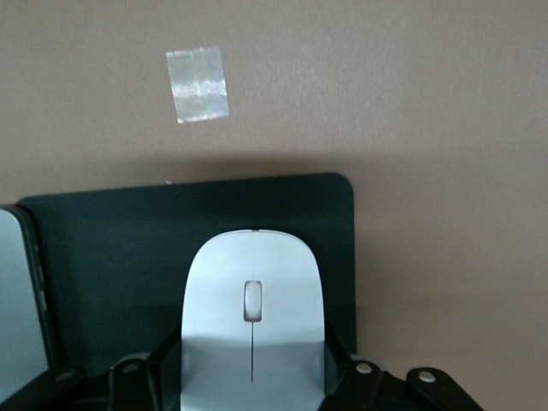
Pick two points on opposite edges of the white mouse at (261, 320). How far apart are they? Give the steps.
Physical size ~ 5.7 cm
Endpoints: (181, 320), (323, 320)
Apparent size = 323 - 181 = 142 px
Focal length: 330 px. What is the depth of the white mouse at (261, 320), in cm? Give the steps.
Distance = focal length * physical size / apparent size = 330 * 5.7 / 142 = 13.2 cm
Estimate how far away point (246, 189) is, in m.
0.16
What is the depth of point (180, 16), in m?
0.14
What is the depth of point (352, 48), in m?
0.15
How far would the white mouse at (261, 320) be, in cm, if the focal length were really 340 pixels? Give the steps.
Distance = focal length * physical size / apparent size = 340 * 5.7 / 142 = 13.6 cm
